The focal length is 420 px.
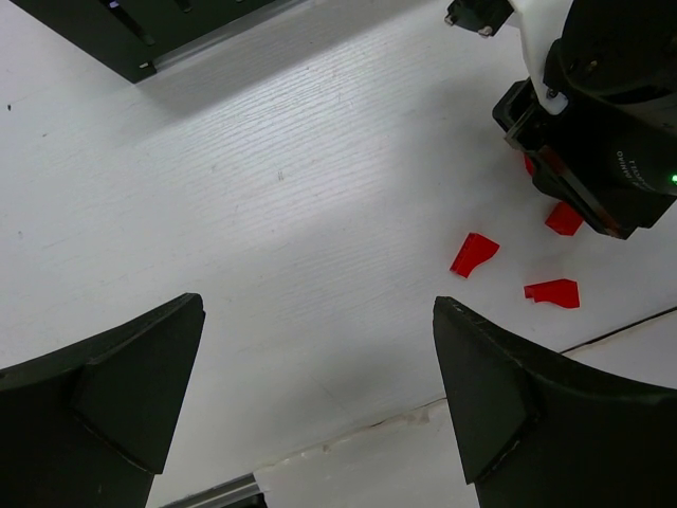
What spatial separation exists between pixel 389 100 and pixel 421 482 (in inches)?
11.43

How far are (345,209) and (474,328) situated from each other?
0.204m

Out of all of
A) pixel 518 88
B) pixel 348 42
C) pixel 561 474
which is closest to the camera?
pixel 561 474

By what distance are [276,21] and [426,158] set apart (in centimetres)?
14.3

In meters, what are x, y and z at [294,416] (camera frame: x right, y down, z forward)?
(-0.028, 0.122, 0.320)

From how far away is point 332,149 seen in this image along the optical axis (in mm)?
299

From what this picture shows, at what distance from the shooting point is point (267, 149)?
0.299 metres

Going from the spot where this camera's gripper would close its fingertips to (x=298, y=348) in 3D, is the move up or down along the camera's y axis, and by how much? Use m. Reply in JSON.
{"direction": "down", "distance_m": 0.052}

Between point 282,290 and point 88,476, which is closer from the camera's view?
point 88,476

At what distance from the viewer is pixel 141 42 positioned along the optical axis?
0.250 m

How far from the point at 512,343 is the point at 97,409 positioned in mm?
92

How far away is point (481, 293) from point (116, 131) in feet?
0.959

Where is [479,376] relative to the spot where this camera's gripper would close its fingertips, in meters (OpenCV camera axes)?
(0.042, 0.013, -0.047)

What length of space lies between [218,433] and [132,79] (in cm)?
26.8

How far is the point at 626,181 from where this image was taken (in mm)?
184

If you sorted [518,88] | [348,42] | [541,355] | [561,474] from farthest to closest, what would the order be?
1. [348,42]
2. [518,88]
3. [541,355]
4. [561,474]

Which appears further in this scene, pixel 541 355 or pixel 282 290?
pixel 282 290

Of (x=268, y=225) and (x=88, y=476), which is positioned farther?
(x=268, y=225)

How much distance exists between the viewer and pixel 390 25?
0.291 meters

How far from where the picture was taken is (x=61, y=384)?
7.3 centimetres

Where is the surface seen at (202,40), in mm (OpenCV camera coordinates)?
(-90, -153, 290)

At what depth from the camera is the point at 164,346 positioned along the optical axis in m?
0.117

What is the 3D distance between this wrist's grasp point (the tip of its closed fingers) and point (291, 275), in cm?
16.1

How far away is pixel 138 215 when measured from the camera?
0.994 feet

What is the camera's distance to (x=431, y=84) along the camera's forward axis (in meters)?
0.295

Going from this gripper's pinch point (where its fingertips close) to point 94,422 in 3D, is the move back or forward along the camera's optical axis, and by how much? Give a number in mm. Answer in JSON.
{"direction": "back", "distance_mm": 66}

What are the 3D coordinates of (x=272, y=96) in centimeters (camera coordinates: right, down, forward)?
(-4.1, -11.5, 29.5)
